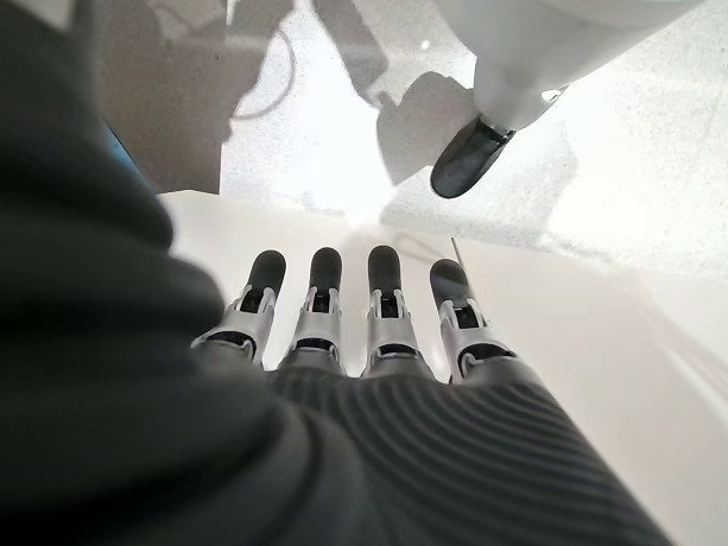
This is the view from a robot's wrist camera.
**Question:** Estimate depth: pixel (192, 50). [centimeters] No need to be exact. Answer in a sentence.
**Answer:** Along the camera's viewing axis, pixel (192, 50) is 55 centimeters out.

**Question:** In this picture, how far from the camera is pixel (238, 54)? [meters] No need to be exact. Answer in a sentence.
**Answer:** The camera sees pixel (238, 54) at a depth of 0.55 meters.

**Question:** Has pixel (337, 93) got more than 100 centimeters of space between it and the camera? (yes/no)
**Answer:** no

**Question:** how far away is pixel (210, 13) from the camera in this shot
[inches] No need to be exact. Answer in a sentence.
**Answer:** The z-distance from the camera to pixel (210, 13) is 21 inches.

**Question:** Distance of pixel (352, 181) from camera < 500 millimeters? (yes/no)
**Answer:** no

